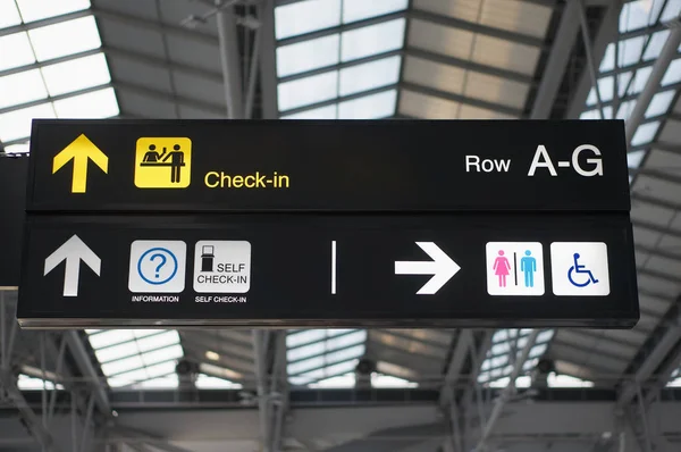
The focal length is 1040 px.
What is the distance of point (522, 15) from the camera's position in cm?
1961

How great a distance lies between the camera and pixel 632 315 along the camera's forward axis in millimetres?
5270

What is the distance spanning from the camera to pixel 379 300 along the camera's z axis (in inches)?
211

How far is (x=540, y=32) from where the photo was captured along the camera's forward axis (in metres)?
20.0

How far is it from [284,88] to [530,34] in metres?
5.34

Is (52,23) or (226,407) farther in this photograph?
(226,407)

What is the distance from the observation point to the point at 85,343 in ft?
120

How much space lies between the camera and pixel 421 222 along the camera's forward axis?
552 centimetres

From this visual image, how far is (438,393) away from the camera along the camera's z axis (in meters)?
40.8

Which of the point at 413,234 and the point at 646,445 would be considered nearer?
the point at 413,234

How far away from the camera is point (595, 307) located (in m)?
5.29

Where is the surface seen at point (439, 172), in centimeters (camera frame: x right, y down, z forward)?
(54, -29, 564)

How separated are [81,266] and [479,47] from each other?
1655cm

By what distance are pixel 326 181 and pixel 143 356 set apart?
33.8m

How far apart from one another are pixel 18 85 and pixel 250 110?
6557 millimetres

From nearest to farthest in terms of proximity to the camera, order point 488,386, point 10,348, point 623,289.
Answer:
point 623,289 → point 10,348 → point 488,386

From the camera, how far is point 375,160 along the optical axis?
18.5 feet

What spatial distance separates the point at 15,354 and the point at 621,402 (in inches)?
878

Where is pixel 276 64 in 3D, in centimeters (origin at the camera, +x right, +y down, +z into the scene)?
(-130, -329, 2108)

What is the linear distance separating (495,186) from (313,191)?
982 mm

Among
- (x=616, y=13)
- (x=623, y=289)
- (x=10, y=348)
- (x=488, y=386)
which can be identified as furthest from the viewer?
(x=488, y=386)

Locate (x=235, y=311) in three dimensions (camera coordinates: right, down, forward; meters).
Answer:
(-0.54, 0.44, 5.36)
